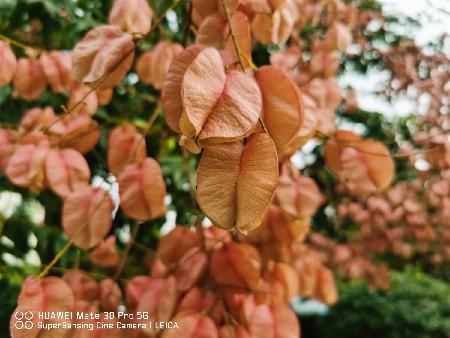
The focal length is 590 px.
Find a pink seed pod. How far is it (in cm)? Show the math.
Location: (102, 57)
Edges: (79, 82), (124, 34)
Apparent size = √((124 − 79)² + (82 − 34)²) = 66 px
Physical size ≈ 4.2 cm
Depth = focal length × physical size / apparent size = 590 × 4.2 / 66 = 37.5 cm
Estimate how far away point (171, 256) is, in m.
0.459
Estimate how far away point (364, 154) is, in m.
0.455
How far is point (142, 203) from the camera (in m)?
0.413
